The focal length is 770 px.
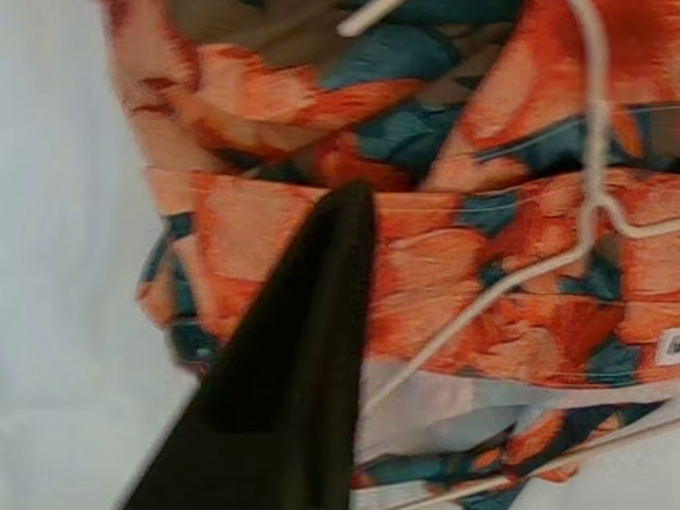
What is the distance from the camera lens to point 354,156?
26.2cm

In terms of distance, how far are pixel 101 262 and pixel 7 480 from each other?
5.51 inches

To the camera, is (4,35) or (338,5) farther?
(4,35)

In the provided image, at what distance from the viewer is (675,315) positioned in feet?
0.867

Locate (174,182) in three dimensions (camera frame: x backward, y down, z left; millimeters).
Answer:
(-287, -25, 56)

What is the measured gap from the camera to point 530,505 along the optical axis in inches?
14.73

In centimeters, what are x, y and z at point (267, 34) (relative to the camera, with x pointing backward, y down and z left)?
(-25.9, -7.2, 2.2)

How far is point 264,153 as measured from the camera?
27.4 cm

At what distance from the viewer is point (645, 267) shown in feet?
0.847

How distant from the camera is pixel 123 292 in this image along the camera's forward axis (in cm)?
37.8

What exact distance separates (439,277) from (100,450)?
228mm

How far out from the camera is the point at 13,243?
0.381m

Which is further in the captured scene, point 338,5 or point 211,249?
point 211,249

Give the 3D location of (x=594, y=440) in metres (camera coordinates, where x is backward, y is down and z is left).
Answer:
(-0.351, 0.089, -0.121)

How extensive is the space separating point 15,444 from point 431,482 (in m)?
0.213

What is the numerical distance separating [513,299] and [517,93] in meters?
0.077

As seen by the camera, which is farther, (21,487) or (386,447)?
(21,487)

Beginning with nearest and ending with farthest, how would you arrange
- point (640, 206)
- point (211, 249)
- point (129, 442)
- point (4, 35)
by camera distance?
point (640, 206) → point (211, 249) → point (4, 35) → point (129, 442)

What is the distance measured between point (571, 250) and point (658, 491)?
175 millimetres

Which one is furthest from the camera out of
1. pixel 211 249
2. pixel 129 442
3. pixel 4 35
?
pixel 129 442

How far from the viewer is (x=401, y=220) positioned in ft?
0.844

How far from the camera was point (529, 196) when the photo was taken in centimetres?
24.8

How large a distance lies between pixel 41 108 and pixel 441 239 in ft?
0.629
